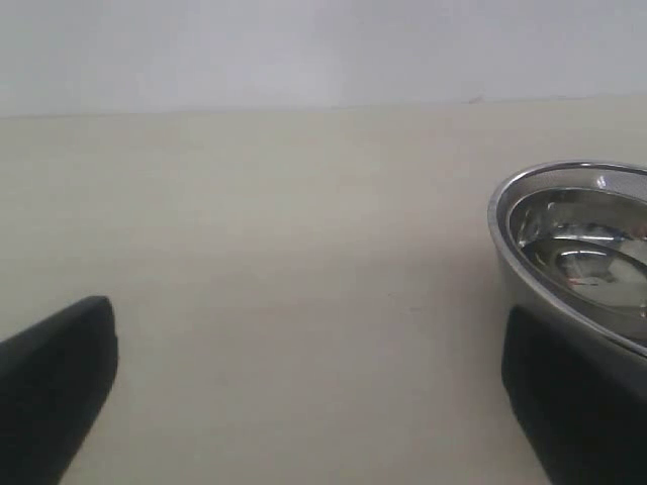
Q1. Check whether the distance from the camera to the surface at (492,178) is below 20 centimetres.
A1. no

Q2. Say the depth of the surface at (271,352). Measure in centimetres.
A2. 32.9

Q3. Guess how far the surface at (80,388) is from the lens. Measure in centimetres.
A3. 9.4

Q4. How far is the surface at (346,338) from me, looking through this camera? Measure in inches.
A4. 13.4

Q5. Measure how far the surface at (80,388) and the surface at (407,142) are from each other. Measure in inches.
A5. 21.3

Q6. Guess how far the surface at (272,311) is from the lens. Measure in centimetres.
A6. 36.0

